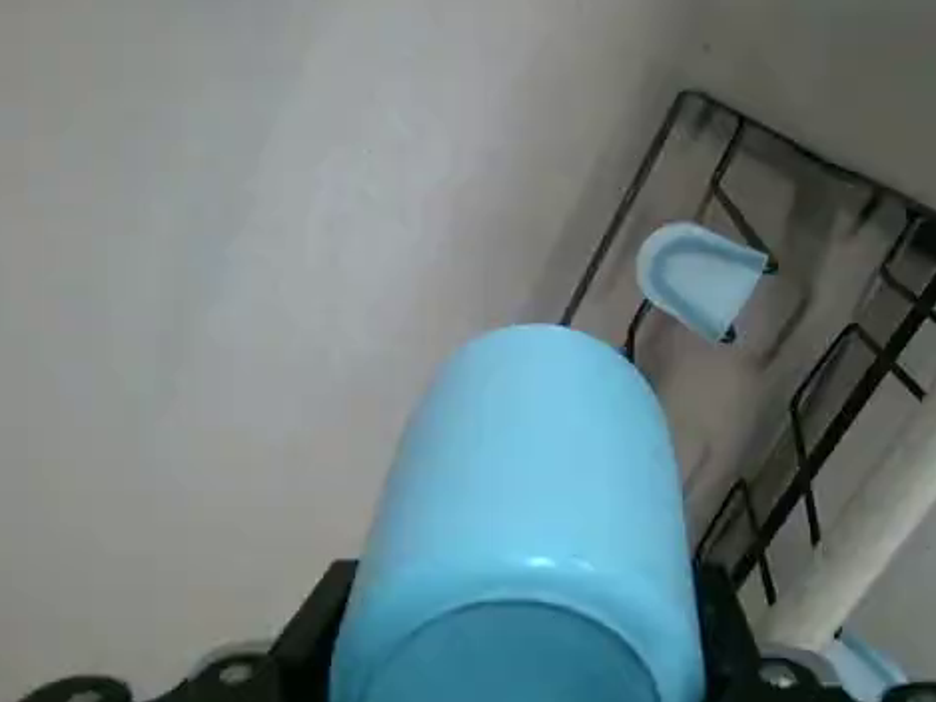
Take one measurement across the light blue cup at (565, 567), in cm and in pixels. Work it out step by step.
Actual size ≈ 5.1 cm
Edge pixels: (362, 567), (689, 567)
Apparent size = 689 − 362 = 327 px
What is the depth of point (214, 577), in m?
0.38
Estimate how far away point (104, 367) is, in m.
0.34
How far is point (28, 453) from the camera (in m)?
0.36
